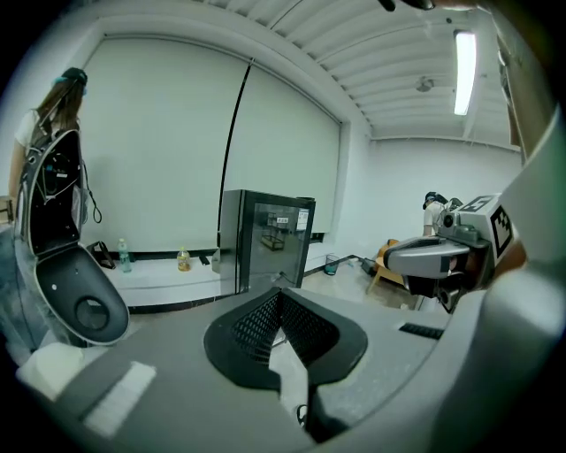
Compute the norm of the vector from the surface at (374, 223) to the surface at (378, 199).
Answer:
~1.6 ft.
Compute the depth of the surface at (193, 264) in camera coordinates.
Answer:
~3.3 ft.
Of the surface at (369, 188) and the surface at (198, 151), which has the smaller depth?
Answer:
The surface at (198, 151).
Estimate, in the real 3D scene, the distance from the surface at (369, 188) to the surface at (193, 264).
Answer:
~10.5 ft.
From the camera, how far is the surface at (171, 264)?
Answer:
~3.0 ft.
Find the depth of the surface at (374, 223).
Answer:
~8.0 ft.
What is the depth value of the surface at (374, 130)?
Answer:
~7.1 ft.
